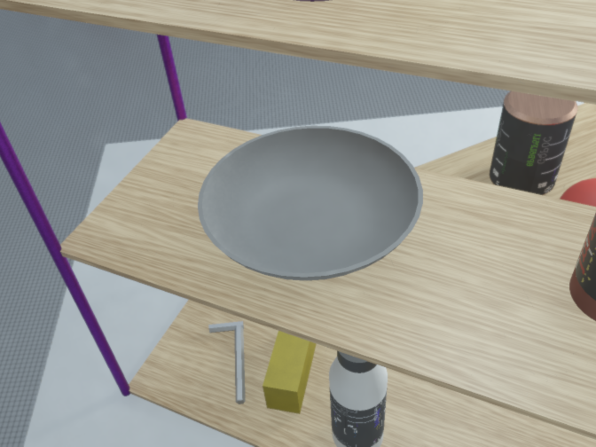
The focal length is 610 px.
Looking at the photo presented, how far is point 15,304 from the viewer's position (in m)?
1.51

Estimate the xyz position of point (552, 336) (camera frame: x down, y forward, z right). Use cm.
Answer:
(6.4, 35.1, 14.4)

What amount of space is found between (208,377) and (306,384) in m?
0.09

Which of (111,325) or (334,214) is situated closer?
(334,214)

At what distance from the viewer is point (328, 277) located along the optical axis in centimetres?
35.6

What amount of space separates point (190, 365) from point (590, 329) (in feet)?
1.16

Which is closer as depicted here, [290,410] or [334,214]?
[334,214]

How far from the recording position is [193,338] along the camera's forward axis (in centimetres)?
59.4

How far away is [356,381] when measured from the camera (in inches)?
16.90

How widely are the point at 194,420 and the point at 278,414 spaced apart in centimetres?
7.5

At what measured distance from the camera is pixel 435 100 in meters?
2.02

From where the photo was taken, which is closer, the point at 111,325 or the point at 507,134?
the point at 111,325

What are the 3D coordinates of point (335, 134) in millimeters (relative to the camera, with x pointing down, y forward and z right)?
(-66, 453, 28)

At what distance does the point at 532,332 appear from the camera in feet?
1.16

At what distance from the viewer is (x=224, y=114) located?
2048 millimetres

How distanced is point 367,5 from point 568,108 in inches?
18.63

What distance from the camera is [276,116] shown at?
2.02 m
